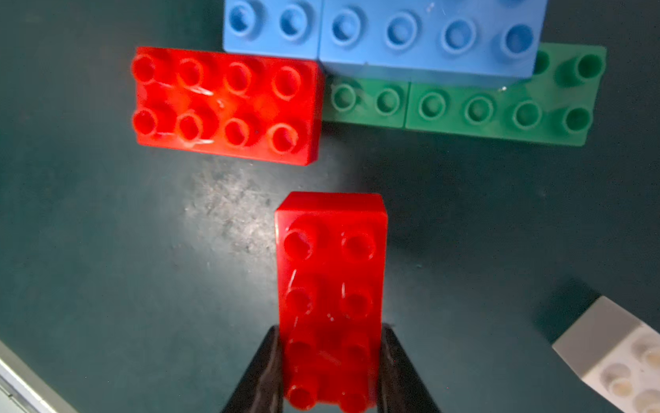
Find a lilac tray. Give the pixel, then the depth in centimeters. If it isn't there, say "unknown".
unknown

